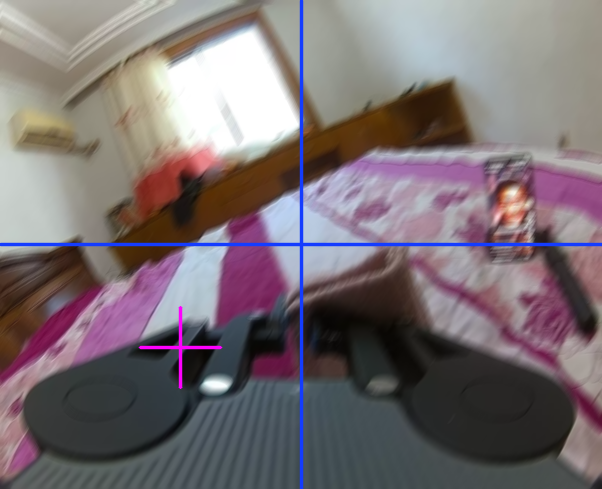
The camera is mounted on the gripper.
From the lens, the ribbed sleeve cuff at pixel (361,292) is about 9 cm away.
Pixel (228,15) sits 229 cm from the camera.
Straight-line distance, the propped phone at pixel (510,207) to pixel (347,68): 289 cm.
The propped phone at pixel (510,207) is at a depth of 31 cm.
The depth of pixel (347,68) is 261 cm.
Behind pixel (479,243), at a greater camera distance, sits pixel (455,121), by 145 cm.
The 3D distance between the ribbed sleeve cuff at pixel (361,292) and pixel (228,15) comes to 335 cm.
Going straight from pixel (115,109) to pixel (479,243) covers 315 cm.
